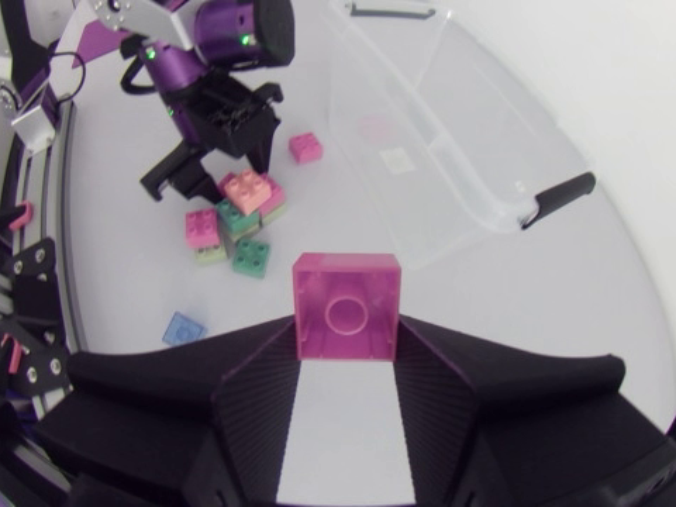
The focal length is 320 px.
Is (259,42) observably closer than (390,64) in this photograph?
Yes

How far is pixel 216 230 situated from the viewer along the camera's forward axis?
283mm

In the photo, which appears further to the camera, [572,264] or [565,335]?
[572,264]

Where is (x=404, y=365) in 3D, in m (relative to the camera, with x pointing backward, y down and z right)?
(-0.085, 0.032, 0.018)

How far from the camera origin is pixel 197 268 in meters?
0.308

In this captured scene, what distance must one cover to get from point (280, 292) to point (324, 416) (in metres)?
0.129

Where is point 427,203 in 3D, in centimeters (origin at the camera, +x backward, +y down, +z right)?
(-24.9, -4.0, 7.2)

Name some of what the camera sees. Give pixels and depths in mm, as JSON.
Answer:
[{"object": "red brick", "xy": [348, 306], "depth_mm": 98}]

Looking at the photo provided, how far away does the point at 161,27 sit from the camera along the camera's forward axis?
157 mm

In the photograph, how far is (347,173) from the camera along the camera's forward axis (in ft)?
1.252

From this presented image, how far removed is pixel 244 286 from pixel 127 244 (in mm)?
147

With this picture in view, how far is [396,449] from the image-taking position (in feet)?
0.884

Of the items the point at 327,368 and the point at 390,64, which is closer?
the point at 390,64

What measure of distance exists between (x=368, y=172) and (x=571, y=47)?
548mm

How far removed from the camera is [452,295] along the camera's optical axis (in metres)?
0.342

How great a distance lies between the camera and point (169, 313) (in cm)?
28.5

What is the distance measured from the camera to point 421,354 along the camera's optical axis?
7.0 centimetres

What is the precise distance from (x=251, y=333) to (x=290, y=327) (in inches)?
0.60
